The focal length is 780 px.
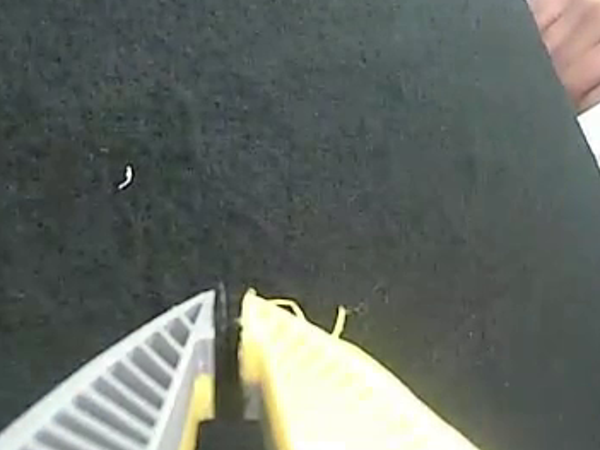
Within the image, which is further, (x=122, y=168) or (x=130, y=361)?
(x=122, y=168)

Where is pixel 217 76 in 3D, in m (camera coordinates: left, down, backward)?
(0.026, -0.047, -0.243)

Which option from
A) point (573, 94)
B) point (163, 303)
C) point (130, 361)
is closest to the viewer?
point (130, 361)

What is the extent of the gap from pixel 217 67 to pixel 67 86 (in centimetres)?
5.4

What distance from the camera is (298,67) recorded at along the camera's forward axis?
0.881 feet

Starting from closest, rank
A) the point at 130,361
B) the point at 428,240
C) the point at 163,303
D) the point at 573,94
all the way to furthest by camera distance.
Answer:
the point at 130,361, the point at 163,303, the point at 428,240, the point at 573,94

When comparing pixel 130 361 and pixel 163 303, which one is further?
pixel 163 303

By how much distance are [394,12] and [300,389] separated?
0.233 meters

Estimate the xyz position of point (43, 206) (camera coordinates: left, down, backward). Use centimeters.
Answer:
(6.5, -0.5, -19.4)

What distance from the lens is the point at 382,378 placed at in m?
0.116

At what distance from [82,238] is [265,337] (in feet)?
0.288

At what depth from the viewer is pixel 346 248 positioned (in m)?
0.263

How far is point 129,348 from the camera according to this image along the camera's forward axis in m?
0.120

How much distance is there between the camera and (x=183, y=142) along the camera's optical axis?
22.8 cm

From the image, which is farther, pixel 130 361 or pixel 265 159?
pixel 265 159

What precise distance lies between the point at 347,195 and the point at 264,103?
0.145ft

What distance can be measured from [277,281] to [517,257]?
13.1 centimetres

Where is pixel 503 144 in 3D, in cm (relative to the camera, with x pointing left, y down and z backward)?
(-9.0, -3.6, -34.4)

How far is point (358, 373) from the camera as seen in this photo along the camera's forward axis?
0.117 m

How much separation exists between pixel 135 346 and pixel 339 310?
0.139 meters

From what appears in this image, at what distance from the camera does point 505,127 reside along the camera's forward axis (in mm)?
347

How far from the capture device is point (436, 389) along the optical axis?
0.906ft

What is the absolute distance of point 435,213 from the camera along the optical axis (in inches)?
11.81
